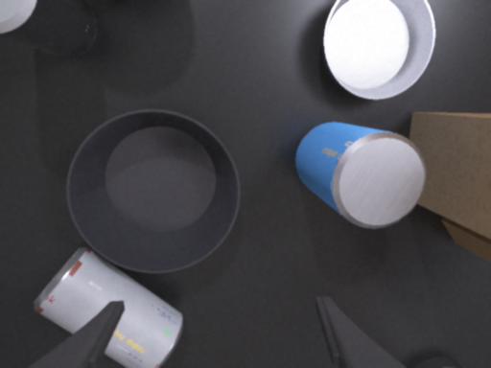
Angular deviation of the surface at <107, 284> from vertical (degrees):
29°
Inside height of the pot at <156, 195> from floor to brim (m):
0.054 meters
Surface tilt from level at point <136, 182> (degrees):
0°
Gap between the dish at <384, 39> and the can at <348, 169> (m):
0.026 meters
